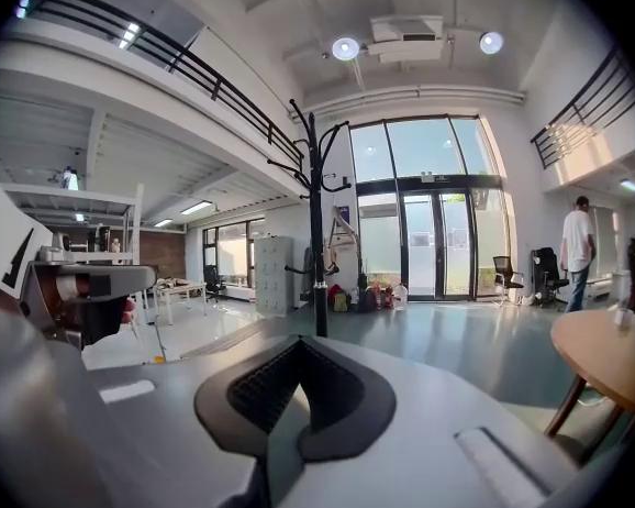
- further back: point (274, 304) or point (266, 227): Point (266, 227)
- further back: point (157, 315) or point (320, 132): Point (320, 132)
- further back: point (398, 307) or point (160, 257): Point (160, 257)
- camera range to point (396, 110): 3.01 meters
